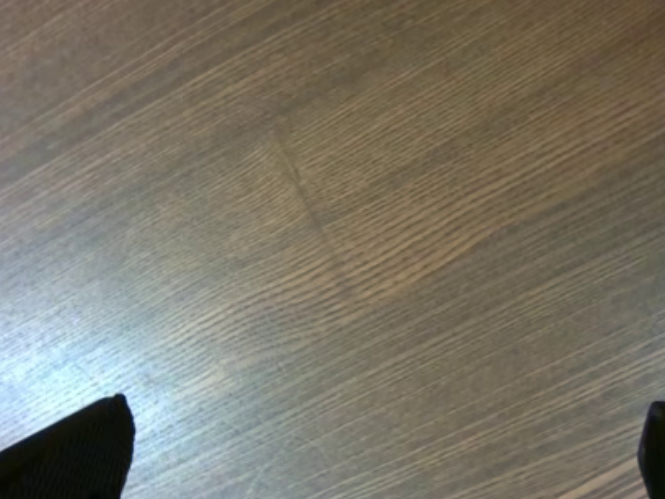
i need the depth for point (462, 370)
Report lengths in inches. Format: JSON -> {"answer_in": 9.8}
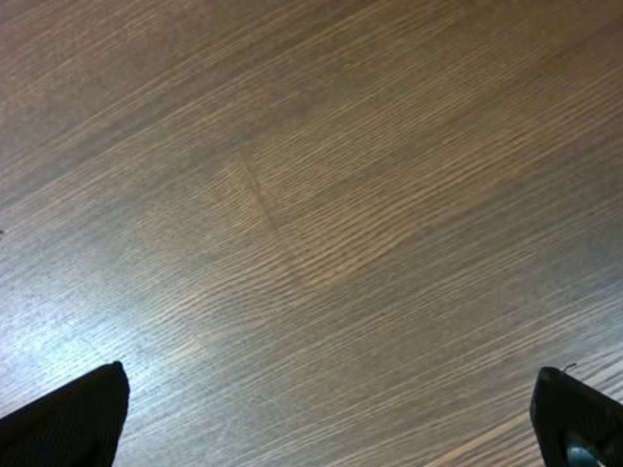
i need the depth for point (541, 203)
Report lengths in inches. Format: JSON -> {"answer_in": 9.6}
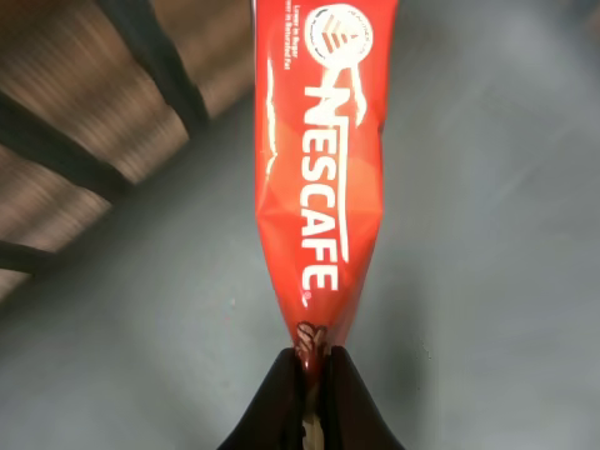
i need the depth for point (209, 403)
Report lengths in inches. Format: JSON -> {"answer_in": 5.9}
